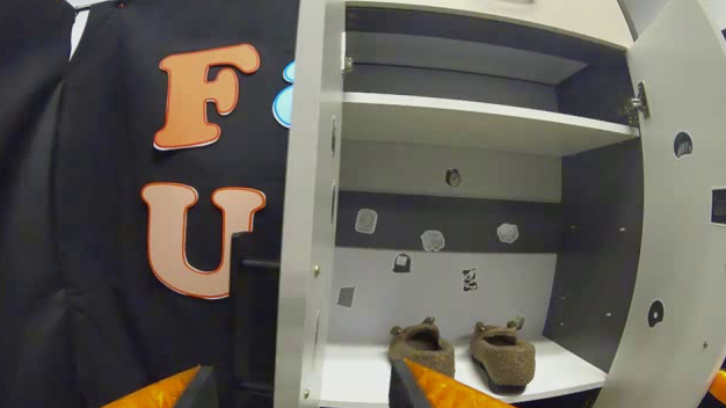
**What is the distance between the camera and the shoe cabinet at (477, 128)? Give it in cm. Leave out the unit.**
56.5

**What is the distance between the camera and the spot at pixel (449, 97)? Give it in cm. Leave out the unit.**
73.8

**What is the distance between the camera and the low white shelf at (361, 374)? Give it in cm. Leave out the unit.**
54.3

